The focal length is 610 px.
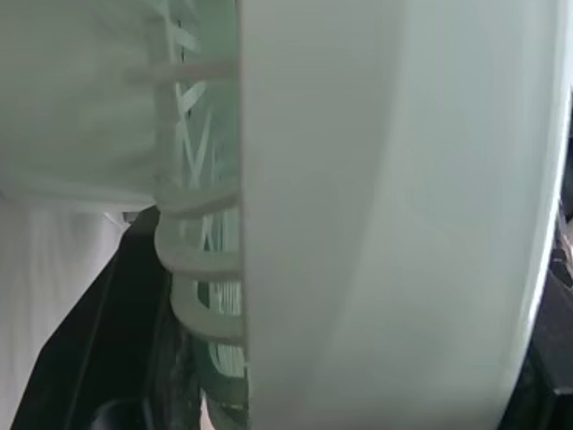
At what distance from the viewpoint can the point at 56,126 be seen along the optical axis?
89 mm

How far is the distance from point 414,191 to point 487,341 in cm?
1.6

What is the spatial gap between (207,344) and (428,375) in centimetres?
2.5

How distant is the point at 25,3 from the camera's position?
84 mm

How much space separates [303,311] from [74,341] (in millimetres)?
25

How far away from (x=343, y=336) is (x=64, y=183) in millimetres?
59

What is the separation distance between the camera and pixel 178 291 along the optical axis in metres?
0.066

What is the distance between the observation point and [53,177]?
0.094 meters

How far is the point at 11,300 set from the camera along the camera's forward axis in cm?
10.6

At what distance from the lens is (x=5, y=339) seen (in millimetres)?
103

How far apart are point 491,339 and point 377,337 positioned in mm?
10

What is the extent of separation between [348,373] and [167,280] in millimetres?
23

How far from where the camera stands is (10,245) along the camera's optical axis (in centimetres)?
10.7

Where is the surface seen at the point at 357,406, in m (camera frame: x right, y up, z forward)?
(0.007, -0.018, 0.060)

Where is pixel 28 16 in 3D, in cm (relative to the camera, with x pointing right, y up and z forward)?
(-3.7, 2.9, 8.4)

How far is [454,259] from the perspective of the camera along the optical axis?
0.054 meters

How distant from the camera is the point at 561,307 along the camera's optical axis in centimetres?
6.4

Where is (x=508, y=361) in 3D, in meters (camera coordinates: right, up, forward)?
(0.021, -0.013, 0.057)
